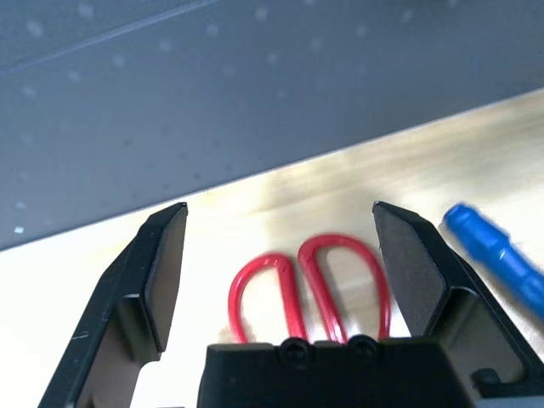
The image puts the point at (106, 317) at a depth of 7.3cm.
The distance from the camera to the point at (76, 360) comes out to 6.4cm.
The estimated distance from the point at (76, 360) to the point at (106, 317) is 1.1cm.
